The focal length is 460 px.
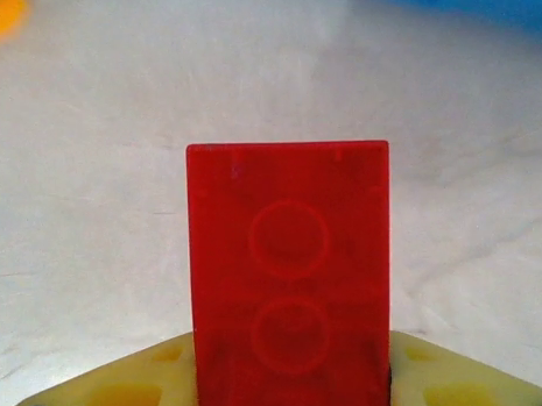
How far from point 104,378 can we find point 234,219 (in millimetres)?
33

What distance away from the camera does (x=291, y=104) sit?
7.26 inches

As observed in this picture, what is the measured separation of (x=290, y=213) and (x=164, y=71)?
140 mm

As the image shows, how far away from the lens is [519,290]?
182 mm

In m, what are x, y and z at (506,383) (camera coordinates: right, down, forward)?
(0.036, 0.027, 0.069)

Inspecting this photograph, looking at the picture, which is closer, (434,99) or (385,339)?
(385,339)

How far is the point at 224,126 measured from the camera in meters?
0.187

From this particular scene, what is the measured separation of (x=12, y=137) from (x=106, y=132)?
41mm

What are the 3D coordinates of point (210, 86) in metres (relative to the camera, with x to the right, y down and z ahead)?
(-0.025, -0.048, 0.186)

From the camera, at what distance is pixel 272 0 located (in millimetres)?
183

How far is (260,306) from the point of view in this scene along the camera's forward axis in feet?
0.227

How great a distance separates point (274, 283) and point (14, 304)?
170mm

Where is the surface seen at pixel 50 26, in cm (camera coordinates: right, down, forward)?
(-9.2, -7.4, 18.9)

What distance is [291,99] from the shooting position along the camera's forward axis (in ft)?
0.604

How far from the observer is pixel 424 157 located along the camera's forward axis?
7.15 inches

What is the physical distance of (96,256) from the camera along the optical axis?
193 mm

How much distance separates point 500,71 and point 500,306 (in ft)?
0.311

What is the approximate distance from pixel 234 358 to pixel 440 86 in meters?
0.150

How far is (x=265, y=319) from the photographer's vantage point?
69 millimetres

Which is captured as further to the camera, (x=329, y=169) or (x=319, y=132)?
(x=319, y=132)

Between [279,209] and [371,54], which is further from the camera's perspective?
[371,54]
